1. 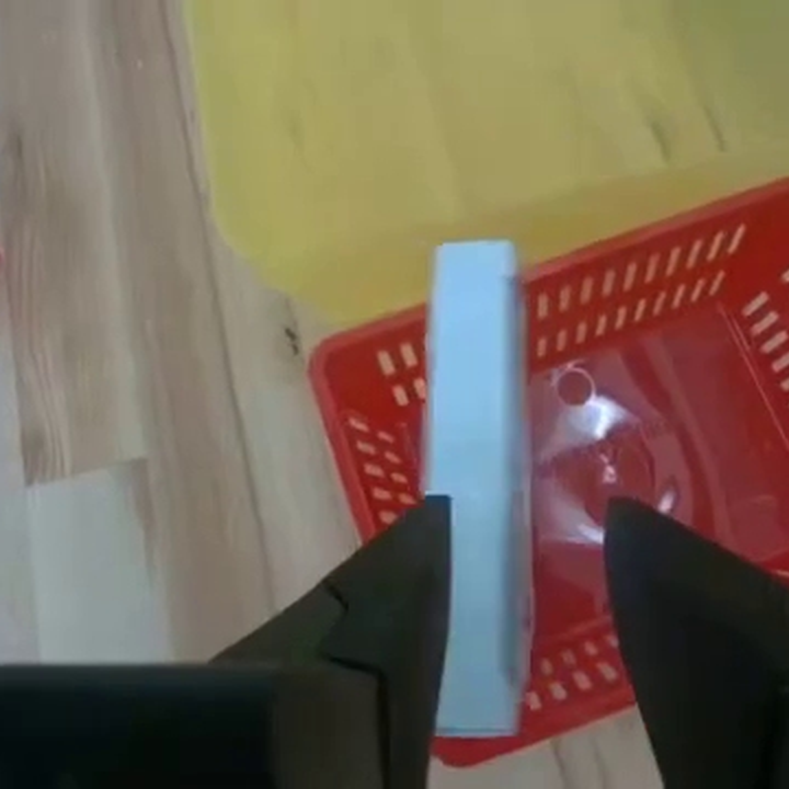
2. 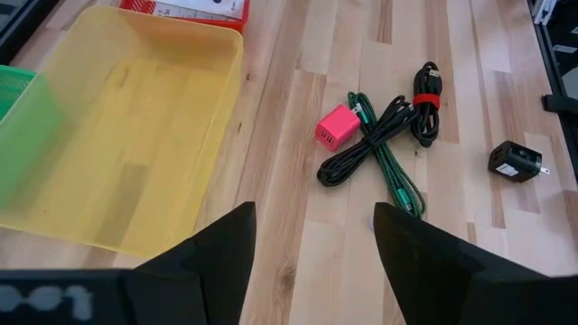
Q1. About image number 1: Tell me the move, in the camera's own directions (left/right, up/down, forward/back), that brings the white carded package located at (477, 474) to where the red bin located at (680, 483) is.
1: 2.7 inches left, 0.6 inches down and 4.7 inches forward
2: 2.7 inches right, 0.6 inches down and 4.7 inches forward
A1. 2: 2.7 inches right, 0.6 inches down and 4.7 inches forward

